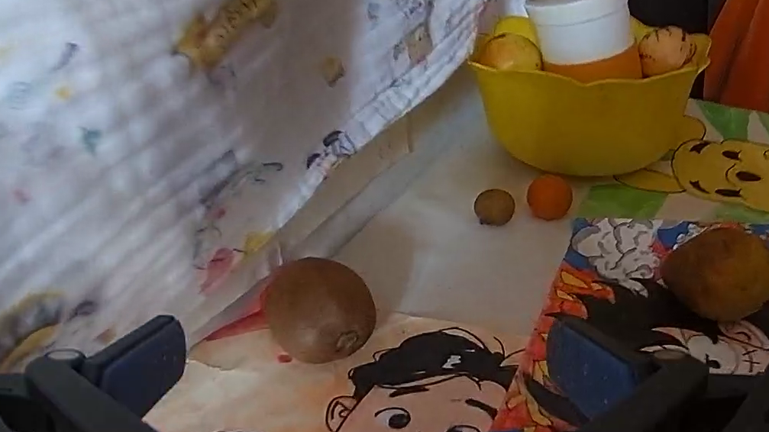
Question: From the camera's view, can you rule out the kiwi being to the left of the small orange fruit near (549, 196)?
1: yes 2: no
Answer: 2

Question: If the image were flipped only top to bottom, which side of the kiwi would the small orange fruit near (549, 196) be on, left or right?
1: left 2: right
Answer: 2

